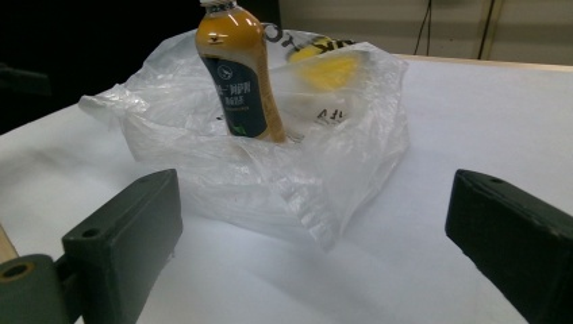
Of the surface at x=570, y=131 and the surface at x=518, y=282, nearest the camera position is the surface at x=518, y=282.
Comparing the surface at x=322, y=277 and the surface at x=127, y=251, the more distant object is the surface at x=322, y=277.
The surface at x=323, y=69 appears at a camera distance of 31.9 cm.
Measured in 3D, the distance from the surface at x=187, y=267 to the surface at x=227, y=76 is 15.5 cm.
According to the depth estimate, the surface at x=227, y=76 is 24.8 cm from the camera.
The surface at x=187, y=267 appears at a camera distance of 21.1 cm.
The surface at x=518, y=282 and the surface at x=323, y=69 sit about 28.3 cm from each other.
